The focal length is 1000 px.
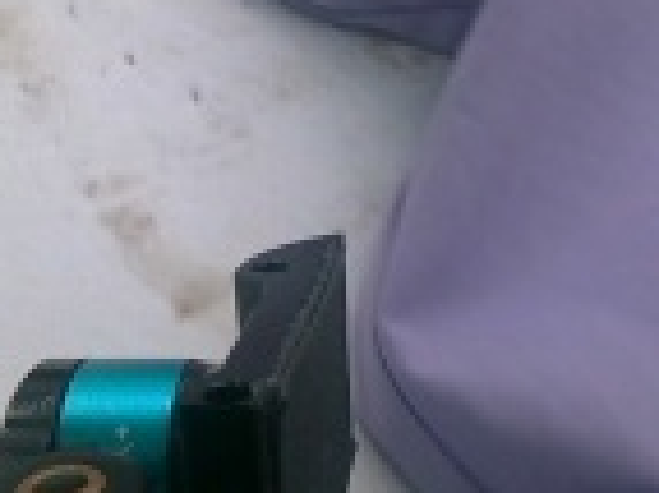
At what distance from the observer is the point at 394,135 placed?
0.19 metres

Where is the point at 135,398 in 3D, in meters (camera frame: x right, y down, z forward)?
(-0.015, 0.012, 0.082)

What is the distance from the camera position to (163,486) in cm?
7.9

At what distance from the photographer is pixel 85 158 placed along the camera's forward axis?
6.83 inches

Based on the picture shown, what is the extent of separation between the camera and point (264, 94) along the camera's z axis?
0.19 metres

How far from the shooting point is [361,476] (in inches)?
5.35

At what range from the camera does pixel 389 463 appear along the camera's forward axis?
13.8cm

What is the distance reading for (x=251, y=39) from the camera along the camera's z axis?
7.75 inches

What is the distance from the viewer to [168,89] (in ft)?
0.61

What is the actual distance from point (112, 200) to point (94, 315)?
0.074 ft

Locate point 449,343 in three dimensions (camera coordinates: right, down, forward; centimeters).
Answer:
(1.8, 1.4, 14.8)

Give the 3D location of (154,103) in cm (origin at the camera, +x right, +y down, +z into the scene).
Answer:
(-3.0, -2.5, 18.3)

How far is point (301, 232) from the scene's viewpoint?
0.17 m
